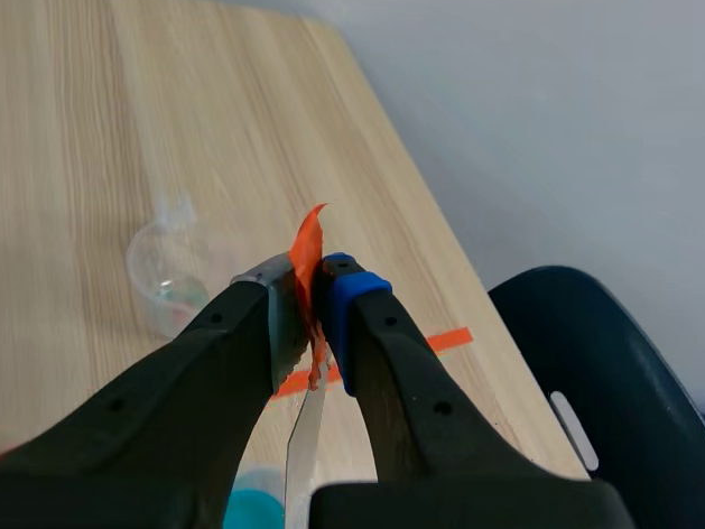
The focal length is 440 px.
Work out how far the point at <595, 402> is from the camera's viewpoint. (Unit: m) 0.551m
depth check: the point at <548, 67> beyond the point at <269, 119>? Yes
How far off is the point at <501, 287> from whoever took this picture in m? 0.643m
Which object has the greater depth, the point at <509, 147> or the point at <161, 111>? The point at <509, 147>
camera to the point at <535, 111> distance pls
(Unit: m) 0.853m
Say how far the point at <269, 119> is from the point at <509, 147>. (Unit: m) 0.549m
